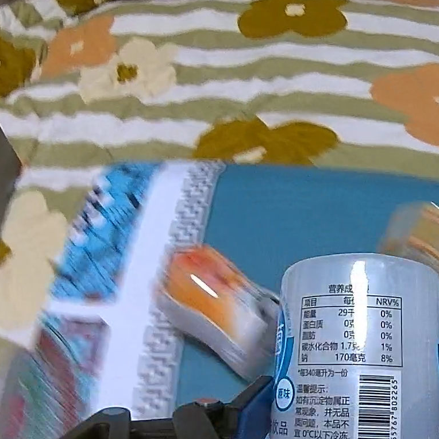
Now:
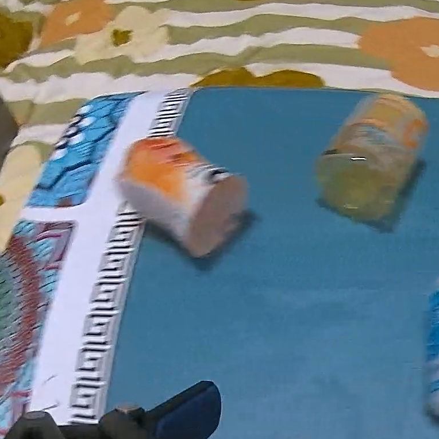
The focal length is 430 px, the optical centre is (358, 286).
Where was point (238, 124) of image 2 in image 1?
[269, 217]
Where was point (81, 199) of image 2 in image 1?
[110, 299]
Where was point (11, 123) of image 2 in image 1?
[14, 162]
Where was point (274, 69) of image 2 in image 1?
[287, 121]
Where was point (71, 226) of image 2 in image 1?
[102, 327]
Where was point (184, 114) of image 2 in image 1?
[211, 203]
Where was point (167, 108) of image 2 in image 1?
[192, 193]
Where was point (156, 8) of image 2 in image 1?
[163, 43]
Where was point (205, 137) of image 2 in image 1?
[235, 231]
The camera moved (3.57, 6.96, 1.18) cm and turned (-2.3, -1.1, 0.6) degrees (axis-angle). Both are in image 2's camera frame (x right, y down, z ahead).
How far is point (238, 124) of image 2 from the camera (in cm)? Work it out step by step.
Match in image 1: (269, 217)
Lens distortion: too large to triangulate
Depth by eye ≈ 34.9 cm
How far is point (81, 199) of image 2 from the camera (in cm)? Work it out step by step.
Match in image 1: (110, 299)
Lens distortion: too large to triangulate
Depth by eye ≈ 29.8 cm
